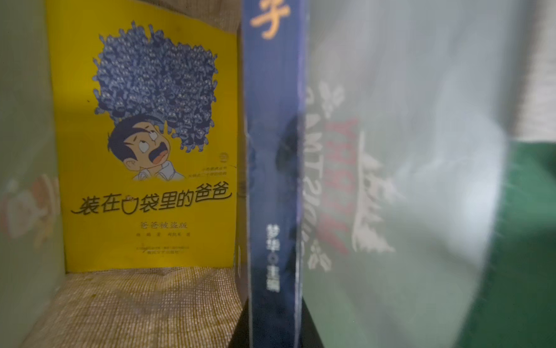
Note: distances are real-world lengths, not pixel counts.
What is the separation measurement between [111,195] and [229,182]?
10.0 cm

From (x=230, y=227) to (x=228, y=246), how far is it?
0.062 feet

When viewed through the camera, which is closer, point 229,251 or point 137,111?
point 137,111

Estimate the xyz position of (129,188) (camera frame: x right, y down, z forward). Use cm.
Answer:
(-13.0, 1.2, 18.2)

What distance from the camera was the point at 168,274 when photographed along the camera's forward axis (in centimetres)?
19.3

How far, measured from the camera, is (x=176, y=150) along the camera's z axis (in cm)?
18.9

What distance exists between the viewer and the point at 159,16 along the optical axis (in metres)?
0.170

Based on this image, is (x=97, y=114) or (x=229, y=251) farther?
(x=229, y=251)

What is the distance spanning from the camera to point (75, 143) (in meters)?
0.163

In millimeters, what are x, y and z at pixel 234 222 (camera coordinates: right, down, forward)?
(-45, 47, 216)

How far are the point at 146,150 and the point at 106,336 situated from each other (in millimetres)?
128

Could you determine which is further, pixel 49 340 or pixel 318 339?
pixel 49 340

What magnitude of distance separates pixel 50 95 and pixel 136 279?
148 mm

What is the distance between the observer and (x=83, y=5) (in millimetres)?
152

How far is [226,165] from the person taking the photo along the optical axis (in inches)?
8.10

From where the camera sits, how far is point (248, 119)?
4.6cm

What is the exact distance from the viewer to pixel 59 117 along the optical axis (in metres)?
0.156

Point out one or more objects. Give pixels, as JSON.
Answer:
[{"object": "dark book", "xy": [273, 186]}]
